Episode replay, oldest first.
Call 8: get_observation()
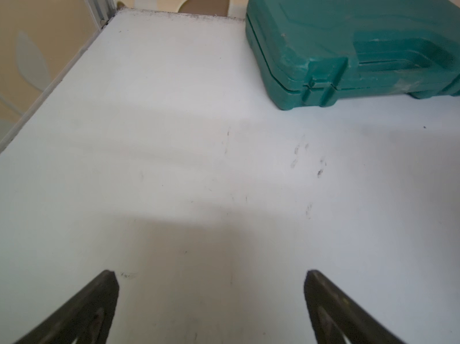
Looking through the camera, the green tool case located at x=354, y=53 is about 18.9 cm away.
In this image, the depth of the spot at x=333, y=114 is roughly 23.1 cm.
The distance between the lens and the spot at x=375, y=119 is 23.1 cm.
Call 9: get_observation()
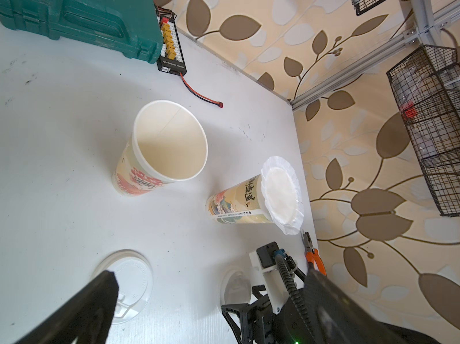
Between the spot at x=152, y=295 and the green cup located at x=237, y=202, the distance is 19.7 cm.
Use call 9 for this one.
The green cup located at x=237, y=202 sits 33.2 cm from the camera.
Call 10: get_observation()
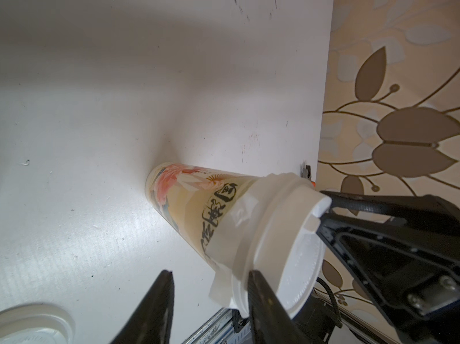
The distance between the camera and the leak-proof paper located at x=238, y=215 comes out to 11.1 cm.
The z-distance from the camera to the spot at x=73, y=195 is 17.3 cm.
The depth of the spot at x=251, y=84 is 32.2 cm.
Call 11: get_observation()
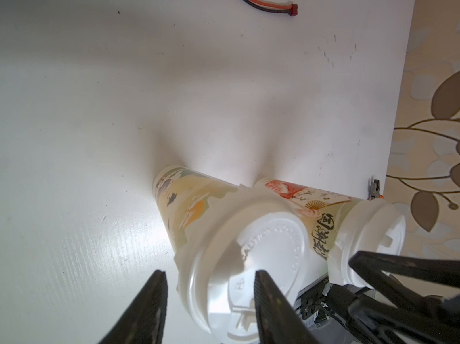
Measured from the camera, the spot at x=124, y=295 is 24.9 cm away.
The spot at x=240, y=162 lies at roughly 31.0 cm from the camera.
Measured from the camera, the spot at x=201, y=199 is 13.8 cm away.
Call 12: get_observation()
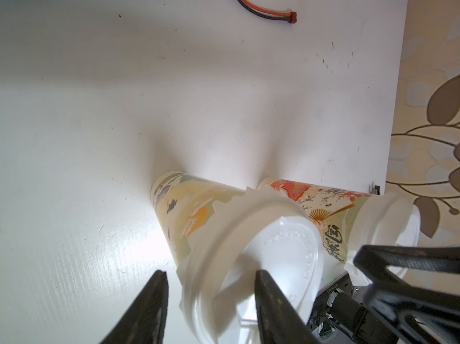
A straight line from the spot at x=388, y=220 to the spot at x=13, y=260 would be 35.6 cm long.
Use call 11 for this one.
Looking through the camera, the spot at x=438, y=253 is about 60.8 cm away.
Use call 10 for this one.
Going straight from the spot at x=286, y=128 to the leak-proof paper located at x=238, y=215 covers 34.5 cm.
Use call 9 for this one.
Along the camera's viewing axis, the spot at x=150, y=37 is 35.8 cm out.
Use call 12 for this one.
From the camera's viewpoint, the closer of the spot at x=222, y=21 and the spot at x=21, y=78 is the spot at x=21, y=78.
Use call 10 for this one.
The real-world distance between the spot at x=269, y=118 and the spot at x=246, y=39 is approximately 13.0 cm.
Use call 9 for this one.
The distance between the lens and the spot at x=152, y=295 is 29.7 cm.
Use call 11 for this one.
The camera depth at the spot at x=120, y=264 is 23.8 cm.
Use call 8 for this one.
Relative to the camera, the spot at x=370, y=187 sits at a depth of 18.9 cm.
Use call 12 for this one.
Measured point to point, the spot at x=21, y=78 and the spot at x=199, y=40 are 18.3 cm apart.
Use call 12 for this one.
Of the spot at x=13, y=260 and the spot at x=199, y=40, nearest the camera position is the spot at x=13, y=260.
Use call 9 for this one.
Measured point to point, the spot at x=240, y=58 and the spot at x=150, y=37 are 36.3 cm apart.
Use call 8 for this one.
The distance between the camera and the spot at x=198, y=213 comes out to 16.3 cm.
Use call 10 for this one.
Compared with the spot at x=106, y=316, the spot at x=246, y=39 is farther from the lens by 7.8 cm.
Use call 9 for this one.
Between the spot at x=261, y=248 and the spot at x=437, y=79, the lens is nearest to the spot at x=261, y=248.
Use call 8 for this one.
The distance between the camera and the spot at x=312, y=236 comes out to 16.2 cm.
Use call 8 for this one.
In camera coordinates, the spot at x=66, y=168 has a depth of 17.4 cm.
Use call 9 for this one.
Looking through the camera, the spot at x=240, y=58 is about 64.7 cm away.
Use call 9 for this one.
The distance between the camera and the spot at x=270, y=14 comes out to 53.3 cm.
